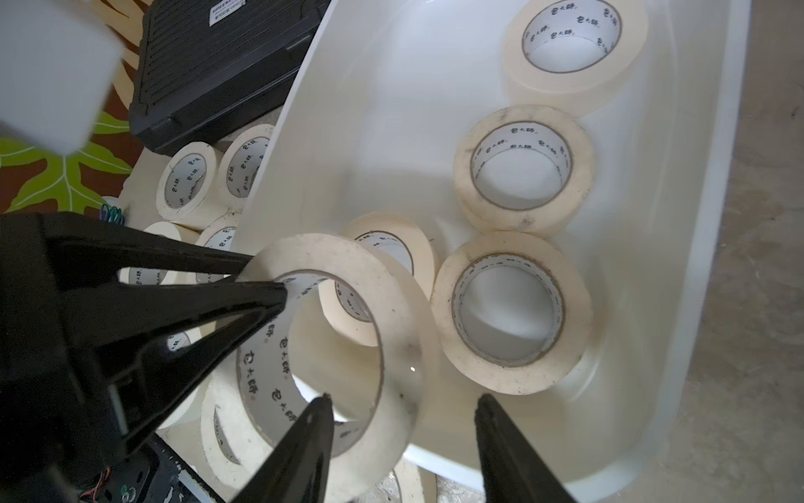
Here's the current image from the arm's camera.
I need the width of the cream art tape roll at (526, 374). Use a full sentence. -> The estimated width of the cream art tape roll at (526, 374) is 11.2 centimetres.
